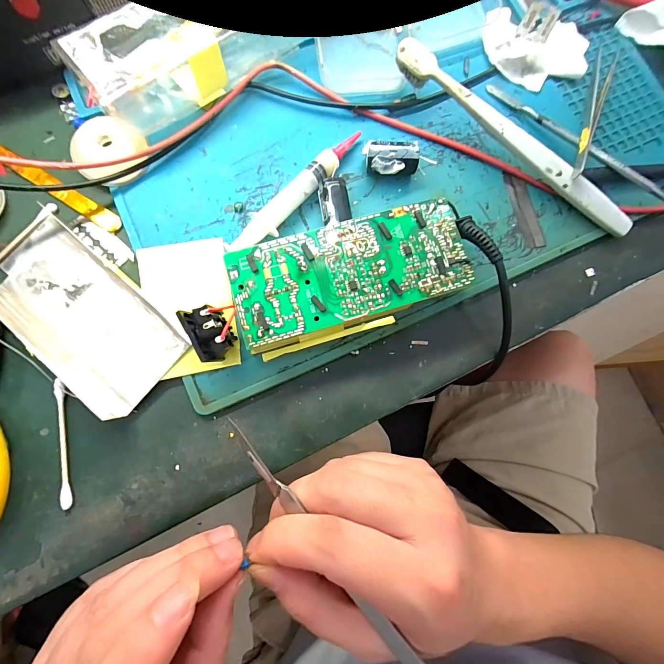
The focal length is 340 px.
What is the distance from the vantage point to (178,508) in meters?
0.190

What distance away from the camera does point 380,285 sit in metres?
0.188

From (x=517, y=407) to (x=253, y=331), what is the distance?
0.425 meters

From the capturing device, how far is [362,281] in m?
0.189

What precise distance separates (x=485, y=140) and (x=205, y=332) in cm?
22.3

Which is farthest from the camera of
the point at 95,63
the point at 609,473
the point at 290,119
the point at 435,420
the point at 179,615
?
the point at 609,473

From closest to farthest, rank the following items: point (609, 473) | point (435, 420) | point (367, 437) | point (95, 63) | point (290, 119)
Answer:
point (95, 63)
point (290, 119)
point (367, 437)
point (435, 420)
point (609, 473)

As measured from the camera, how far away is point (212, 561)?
136 millimetres

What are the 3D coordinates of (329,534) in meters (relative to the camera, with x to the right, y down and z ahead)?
(-0.001, 0.079, 0.132)

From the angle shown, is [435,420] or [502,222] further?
[435,420]

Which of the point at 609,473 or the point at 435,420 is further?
the point at 609,473

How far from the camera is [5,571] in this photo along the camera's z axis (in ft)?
0.591

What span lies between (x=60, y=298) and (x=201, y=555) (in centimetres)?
16.9

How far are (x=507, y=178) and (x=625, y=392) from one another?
1.136 meters

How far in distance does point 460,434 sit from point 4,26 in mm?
564

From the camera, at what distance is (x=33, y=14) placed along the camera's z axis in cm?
18.5

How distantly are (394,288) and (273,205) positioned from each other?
9.0 cm

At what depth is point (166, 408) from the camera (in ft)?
0.647

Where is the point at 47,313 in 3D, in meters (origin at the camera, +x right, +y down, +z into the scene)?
(-0.170, -0.011, 0.200)

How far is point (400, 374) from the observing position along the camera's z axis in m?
0.205

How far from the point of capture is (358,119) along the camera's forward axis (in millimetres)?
229

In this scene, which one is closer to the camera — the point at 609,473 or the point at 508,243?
the point at 508,243

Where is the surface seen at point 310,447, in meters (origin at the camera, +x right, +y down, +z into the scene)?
(-0.012, 0.067, 0.197)
